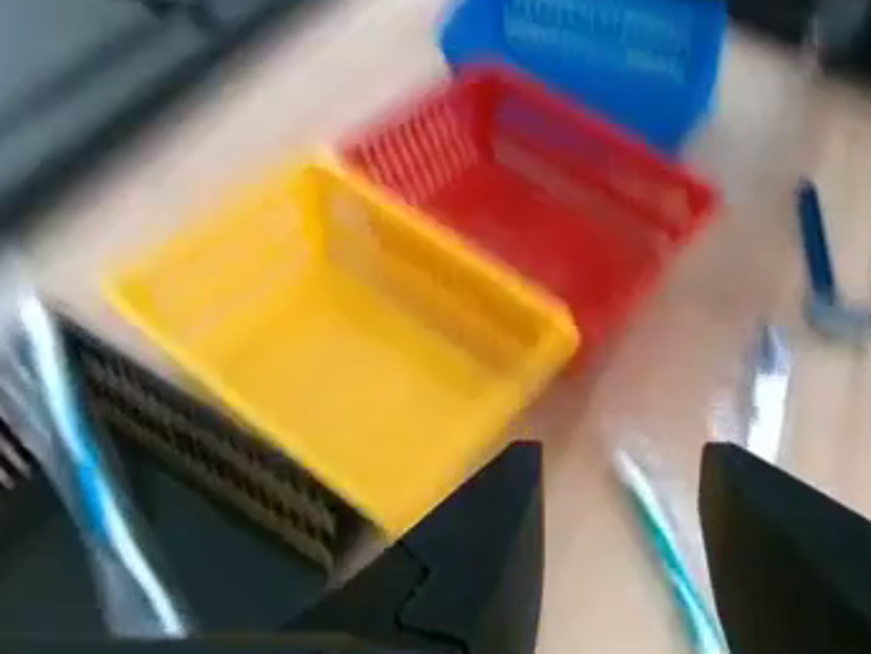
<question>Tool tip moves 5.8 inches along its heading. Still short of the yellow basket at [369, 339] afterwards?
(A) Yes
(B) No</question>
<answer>(A) Yes</answer>
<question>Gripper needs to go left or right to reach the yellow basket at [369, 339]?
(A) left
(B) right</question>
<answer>(A) left</answer>
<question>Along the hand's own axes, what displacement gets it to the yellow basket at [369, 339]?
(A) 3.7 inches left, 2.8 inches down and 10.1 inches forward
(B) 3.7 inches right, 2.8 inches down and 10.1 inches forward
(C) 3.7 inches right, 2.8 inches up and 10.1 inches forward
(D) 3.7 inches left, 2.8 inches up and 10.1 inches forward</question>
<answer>(A) 3.7 inches left, 2.8 inches down and 10.1 inches forward</answer>
